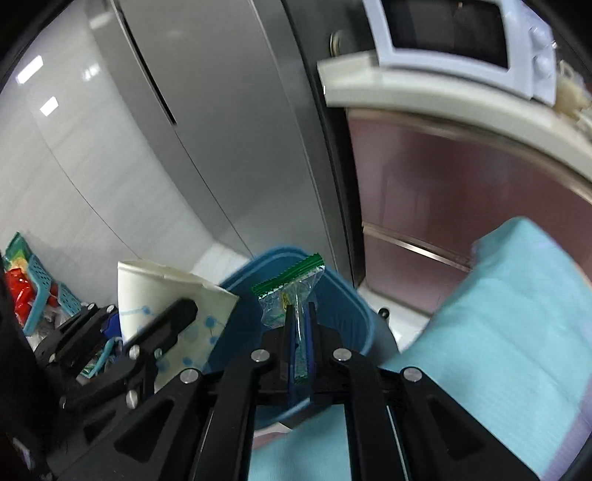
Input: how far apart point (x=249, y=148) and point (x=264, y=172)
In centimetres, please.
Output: 7.3
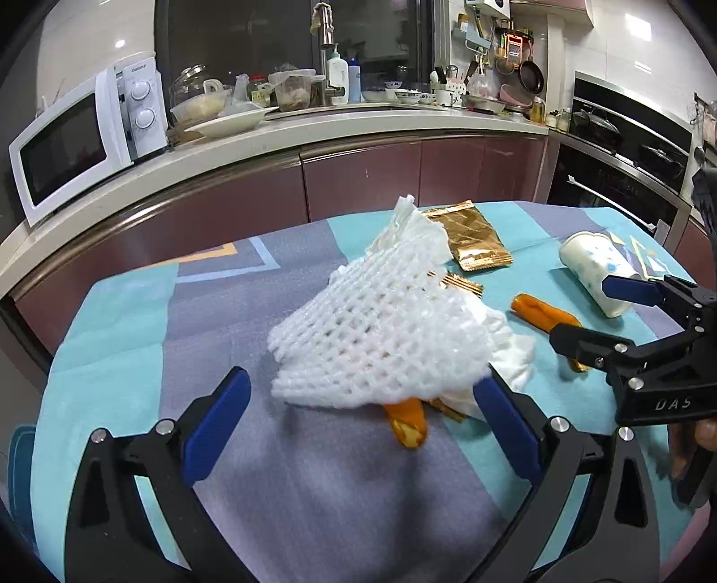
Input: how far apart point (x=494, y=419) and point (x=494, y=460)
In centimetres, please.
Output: 5.7
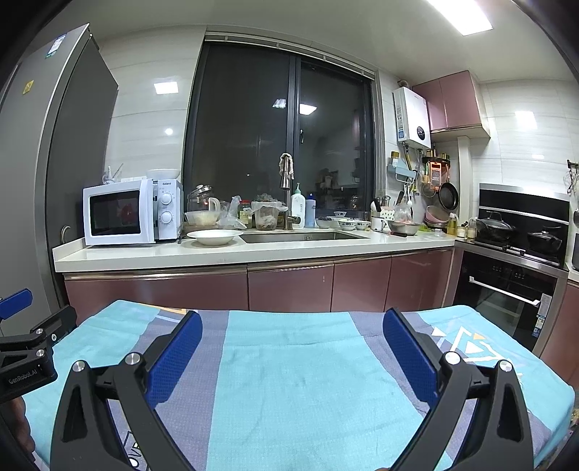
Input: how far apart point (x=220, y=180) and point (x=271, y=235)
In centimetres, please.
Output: 49.8
